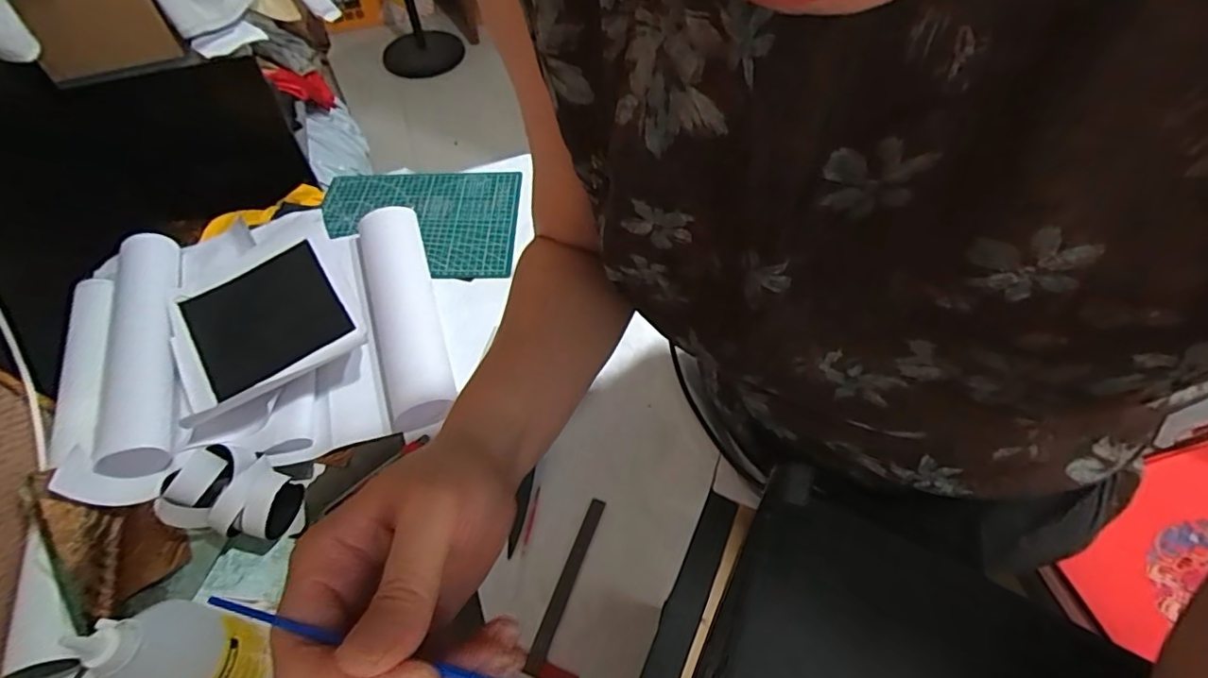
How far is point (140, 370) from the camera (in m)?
0.656
